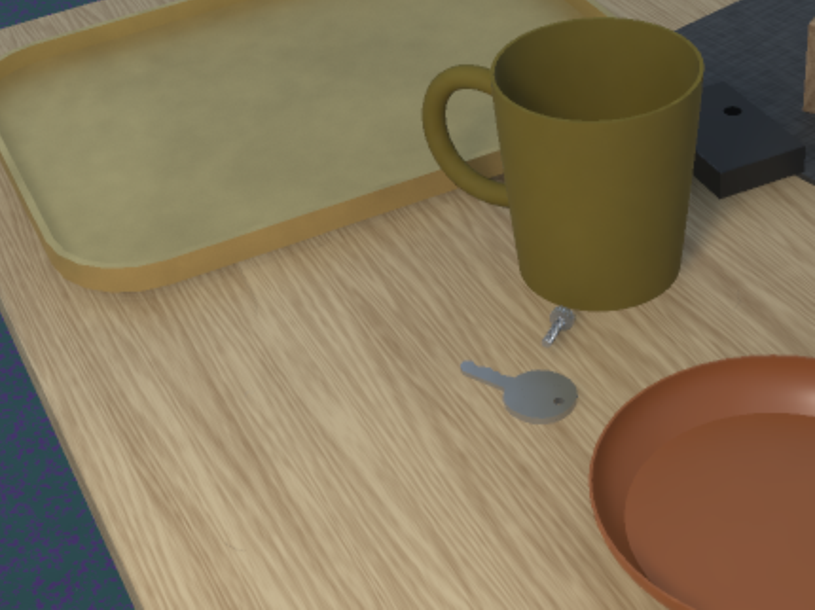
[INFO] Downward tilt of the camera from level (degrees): 38°
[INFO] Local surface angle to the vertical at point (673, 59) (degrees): 3°
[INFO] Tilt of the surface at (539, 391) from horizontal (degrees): 0°
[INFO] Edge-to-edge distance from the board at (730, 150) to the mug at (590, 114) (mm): 30 mm
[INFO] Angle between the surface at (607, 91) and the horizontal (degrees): 86°
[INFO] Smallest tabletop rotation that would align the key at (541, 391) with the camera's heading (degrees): 69°
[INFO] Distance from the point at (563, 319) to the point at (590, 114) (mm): 93 mm
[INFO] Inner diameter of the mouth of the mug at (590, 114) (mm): 77 mm
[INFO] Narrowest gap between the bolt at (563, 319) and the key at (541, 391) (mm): 13 mm
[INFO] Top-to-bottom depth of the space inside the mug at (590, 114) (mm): 89 mm
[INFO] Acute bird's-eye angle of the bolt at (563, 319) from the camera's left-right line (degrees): 64°
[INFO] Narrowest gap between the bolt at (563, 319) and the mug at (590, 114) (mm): 10 mm
